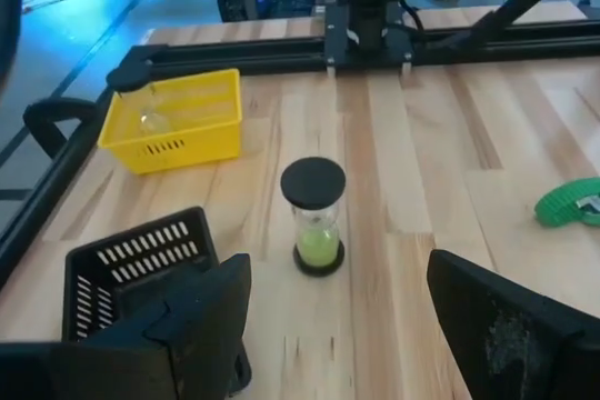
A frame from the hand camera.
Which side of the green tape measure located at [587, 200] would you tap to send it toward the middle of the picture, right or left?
right
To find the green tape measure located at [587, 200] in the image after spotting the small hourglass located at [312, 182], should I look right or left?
right
